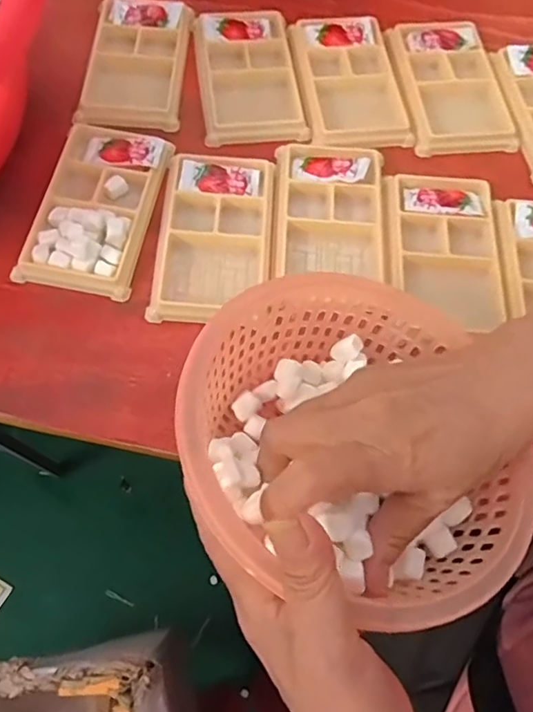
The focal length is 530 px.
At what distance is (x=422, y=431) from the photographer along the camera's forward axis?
0.226 meters

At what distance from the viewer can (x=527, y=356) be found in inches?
9.45

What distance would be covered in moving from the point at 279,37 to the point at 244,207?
0.168 meters

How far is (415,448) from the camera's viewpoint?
0.730 feet

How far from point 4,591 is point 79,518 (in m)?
0.166

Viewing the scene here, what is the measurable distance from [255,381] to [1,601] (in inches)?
30.91

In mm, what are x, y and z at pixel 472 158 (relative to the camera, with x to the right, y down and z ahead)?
(155, -149, 427)

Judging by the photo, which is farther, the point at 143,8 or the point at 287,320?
the point at 143,8

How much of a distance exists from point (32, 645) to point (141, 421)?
0.736 meters

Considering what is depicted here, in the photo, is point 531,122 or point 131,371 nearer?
point 131,371

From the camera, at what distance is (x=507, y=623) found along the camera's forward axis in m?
0.342

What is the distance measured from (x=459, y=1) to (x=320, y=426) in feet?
1.527

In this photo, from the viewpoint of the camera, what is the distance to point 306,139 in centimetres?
42.7

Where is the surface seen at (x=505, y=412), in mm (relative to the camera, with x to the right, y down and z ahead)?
(102, 25, 233)

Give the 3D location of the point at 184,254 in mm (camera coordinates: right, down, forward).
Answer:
(-58, -70, 371)

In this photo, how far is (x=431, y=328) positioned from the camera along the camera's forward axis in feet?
0.985

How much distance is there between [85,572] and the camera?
0.872 m

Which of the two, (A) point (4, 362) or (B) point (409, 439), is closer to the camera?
(B) point (409, 439)

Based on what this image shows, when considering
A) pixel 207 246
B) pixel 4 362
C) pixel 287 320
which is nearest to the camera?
pixel 287 320

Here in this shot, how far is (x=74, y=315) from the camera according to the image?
1.135 feet

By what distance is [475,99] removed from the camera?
448mm

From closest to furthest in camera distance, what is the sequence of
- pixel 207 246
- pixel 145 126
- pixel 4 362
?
pixel 4 362 → pixel 207 246 → pixel 145 126

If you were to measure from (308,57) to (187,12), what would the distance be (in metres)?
0.113
